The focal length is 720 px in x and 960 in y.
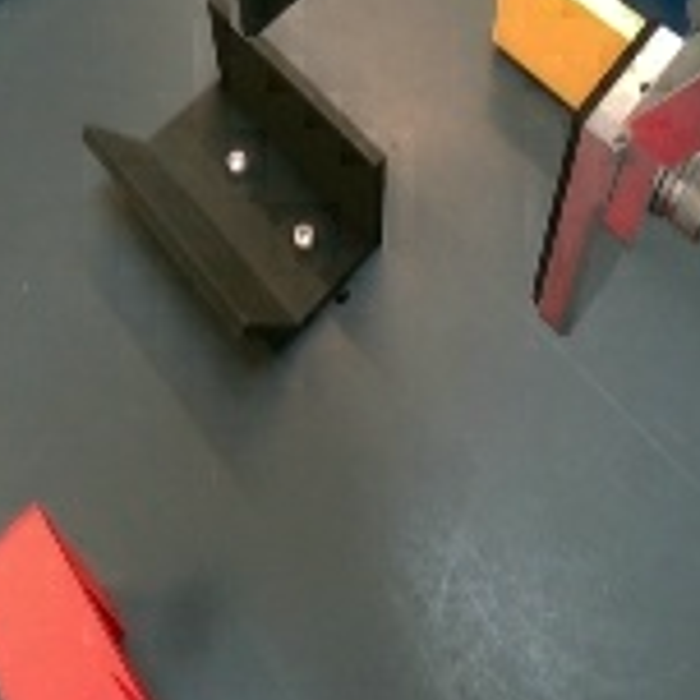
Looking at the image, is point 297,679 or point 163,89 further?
point 163,89

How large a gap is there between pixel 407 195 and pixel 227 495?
0.478 ft

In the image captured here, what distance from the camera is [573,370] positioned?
32.9cm

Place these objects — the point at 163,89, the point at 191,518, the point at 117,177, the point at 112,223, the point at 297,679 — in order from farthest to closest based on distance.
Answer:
1. the point at 163,89
2. the point at 112,223
3. the point at 117,177
4. the point at 191,518
5. the point at 297,679

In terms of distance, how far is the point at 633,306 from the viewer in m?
0.341

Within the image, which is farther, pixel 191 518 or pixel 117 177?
pixel 117 177

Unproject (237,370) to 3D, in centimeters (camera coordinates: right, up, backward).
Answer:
(-5.2, -0.7, -33.4)

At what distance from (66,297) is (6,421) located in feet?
0.171

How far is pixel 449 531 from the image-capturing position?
11.94 inches

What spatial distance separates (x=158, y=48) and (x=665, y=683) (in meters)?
0.353

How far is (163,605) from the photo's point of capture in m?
0.295

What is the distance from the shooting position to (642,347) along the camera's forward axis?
13.11 inches

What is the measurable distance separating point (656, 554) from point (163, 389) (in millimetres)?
219

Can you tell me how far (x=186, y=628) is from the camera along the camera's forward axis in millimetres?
292

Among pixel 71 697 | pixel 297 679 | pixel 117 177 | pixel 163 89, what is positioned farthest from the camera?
pixel 163 89

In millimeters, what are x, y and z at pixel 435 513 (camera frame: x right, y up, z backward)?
(36, -51, -306)

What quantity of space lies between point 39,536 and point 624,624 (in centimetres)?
21.7

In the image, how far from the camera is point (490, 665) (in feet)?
0.929

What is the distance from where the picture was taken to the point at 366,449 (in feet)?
1.043

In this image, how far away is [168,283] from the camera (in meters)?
0.352

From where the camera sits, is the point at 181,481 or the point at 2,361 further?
the point at 2,361

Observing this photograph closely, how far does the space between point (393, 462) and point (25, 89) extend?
266 mm

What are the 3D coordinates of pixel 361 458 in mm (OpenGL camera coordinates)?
(5, -35, -316)
